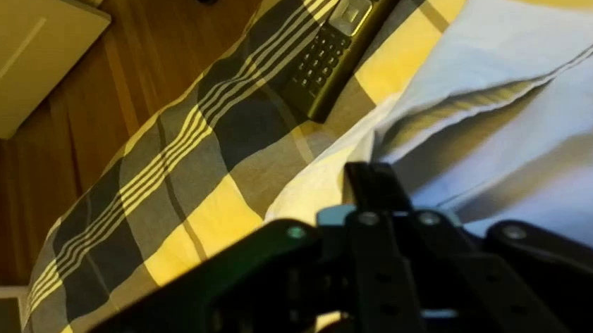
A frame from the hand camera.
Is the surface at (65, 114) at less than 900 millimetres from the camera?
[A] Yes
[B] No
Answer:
B
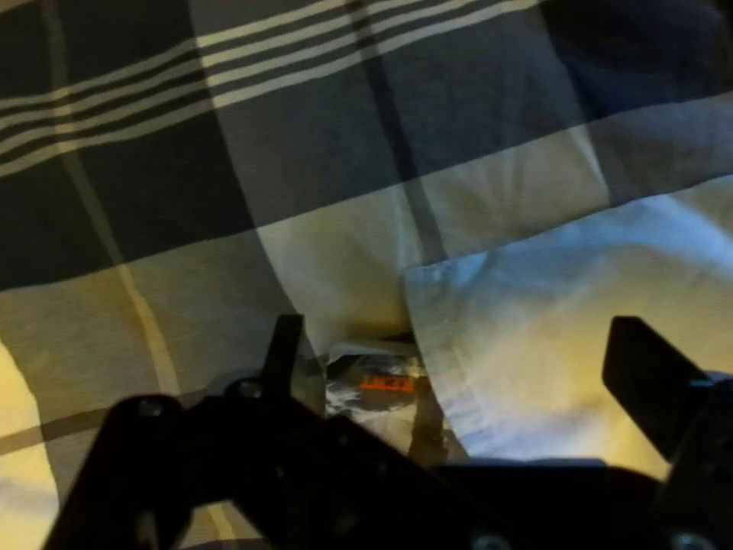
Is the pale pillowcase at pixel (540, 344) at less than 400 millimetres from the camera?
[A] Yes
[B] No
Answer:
A
